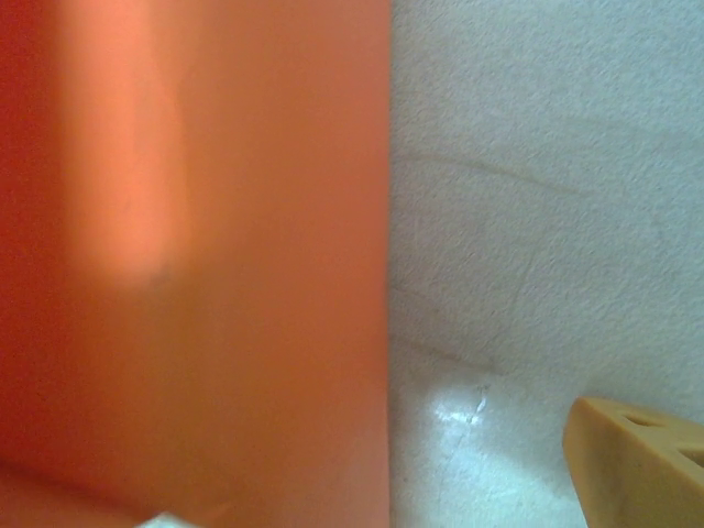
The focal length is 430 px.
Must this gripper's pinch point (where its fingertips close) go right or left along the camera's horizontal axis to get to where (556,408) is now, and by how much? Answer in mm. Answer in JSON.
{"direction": "right", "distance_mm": 45}

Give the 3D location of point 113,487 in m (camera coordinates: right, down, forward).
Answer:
(-0.036, 0.035, 0.066)

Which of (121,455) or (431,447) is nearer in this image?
(121,455)

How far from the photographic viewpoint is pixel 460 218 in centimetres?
9.7

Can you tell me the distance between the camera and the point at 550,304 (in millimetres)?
93

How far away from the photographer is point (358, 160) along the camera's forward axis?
90mm

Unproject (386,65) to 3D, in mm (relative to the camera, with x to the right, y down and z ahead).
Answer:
(8, -44, 96)

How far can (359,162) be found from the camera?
90 millimetres

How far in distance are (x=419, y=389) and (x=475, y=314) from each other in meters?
0.024

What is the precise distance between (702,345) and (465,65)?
0.241 feet

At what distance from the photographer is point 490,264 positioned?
96 millimetres

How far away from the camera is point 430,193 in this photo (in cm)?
9.9

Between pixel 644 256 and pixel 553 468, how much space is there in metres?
0.051

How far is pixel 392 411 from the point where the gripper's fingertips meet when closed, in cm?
2.0

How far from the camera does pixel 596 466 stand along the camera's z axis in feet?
0.273

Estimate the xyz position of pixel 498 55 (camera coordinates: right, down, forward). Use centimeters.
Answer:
(3.1, -4.3, 8.9)

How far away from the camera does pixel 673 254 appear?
0.273 ft

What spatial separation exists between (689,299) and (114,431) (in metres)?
0.105

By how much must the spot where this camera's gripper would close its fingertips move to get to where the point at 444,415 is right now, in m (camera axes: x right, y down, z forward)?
(0.023, 0.004, 0.011)

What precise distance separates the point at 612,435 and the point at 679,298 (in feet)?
0.099

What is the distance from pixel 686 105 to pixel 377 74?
0.194 ft

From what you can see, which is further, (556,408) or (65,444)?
(556,408)

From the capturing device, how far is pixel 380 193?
97 millimetres

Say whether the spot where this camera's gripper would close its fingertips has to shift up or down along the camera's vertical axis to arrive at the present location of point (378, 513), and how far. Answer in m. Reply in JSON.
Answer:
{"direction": "down", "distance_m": 0.029}
